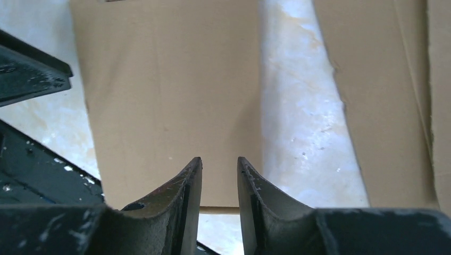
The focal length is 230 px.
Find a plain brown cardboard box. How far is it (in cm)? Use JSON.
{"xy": [168, 50], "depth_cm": 20.4}
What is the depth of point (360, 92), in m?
0.20
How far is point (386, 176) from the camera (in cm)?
21.4
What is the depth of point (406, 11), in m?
0.18
